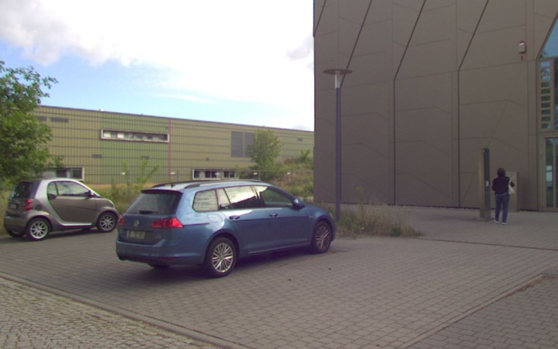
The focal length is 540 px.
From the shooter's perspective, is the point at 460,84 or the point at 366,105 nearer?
the point at 460,84

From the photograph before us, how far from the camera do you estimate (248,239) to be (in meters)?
8.84

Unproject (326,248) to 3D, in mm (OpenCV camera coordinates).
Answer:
(949, 1413, 10528)

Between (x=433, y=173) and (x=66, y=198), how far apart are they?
12.6 m

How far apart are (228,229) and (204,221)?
49 cm

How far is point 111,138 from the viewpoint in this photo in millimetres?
75771

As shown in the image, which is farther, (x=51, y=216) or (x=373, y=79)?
(x=373, y=79)

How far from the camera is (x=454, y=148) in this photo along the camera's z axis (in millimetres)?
19279

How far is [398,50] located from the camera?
20.9 m

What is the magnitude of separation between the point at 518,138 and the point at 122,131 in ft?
218

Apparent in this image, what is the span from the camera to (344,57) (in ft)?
75.0

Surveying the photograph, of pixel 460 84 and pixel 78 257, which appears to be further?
pixel 460 84

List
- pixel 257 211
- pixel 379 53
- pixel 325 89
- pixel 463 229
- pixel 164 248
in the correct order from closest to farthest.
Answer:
pixel 164 248, pixel 257 211, pixel 463 229, pixel 379 53, pixel 325 89

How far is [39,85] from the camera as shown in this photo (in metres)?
17.1

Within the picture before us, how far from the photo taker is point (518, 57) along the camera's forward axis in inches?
697

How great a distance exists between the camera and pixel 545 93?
56.1 feet

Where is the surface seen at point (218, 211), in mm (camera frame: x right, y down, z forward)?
(-942, 574, 8547)

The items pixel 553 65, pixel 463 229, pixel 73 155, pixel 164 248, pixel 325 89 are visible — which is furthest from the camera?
pixel 73 155

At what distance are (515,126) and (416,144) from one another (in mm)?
3818

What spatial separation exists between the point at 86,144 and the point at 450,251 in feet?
228

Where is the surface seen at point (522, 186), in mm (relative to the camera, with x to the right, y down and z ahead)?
(8137, 368, 17553)

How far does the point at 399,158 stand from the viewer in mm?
20907

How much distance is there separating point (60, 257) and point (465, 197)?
13.6 meters
